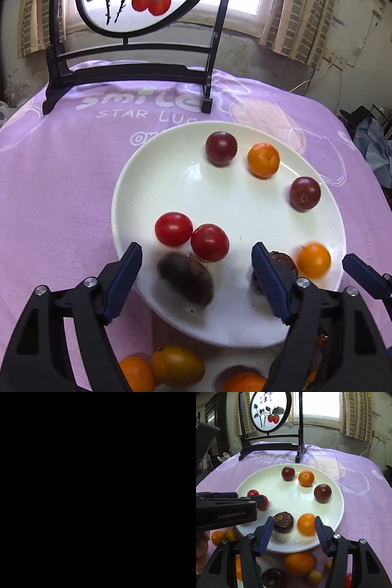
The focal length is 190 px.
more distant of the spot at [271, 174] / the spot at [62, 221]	the spot at [271, 174]
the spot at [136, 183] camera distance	172 mm
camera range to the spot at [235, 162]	234 mm
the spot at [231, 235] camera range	177 mm
